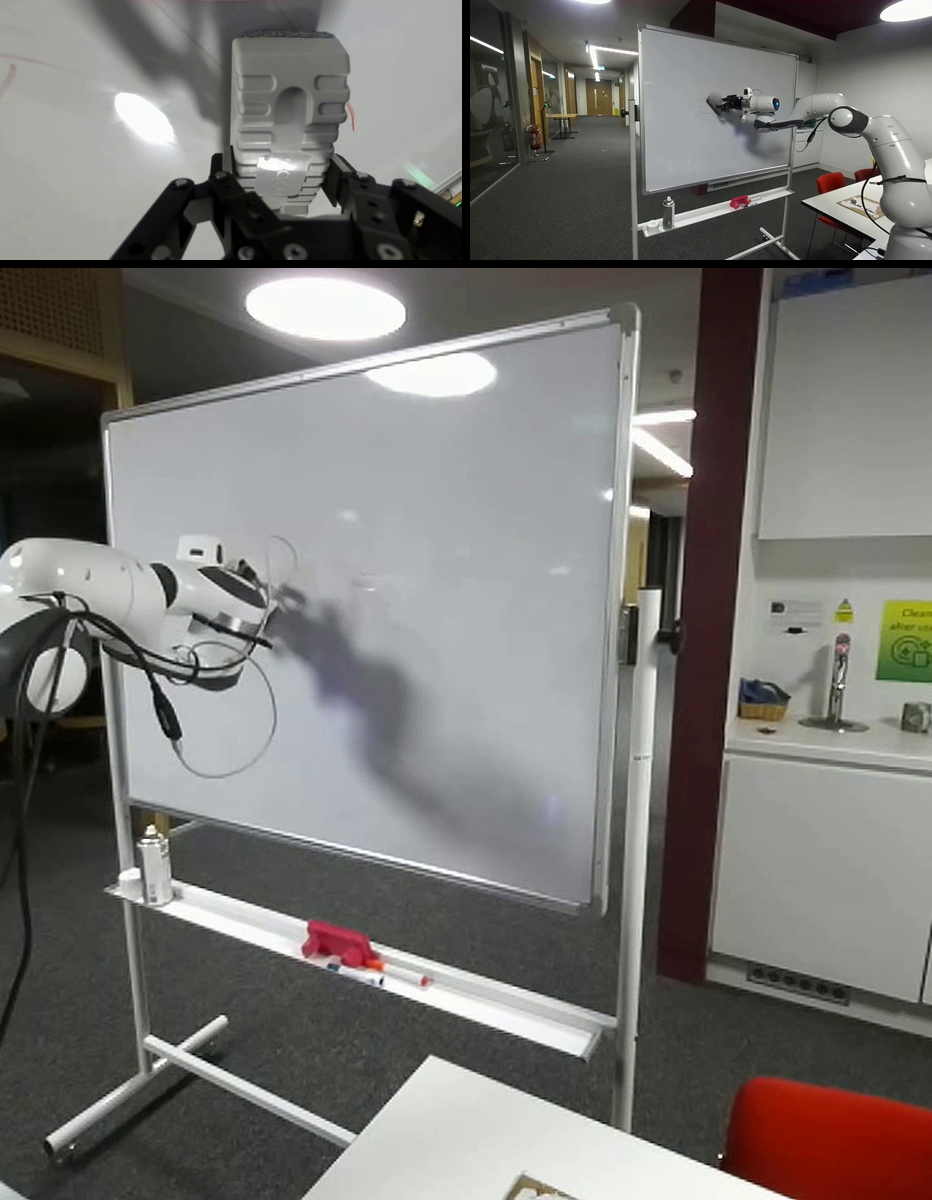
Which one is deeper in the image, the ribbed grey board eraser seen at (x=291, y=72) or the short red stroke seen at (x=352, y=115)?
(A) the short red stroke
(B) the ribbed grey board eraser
(A) the short red stroke
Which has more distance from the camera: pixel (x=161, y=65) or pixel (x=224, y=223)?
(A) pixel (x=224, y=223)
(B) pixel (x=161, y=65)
(B) pixel (x=161, y=65)
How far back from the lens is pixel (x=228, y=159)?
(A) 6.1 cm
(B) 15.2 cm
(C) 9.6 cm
(B) 15.2 cm
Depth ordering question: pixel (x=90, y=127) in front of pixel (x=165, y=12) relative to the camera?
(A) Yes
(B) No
(B) No
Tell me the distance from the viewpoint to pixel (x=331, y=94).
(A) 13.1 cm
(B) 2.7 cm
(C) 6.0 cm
(A) 13.1 cm
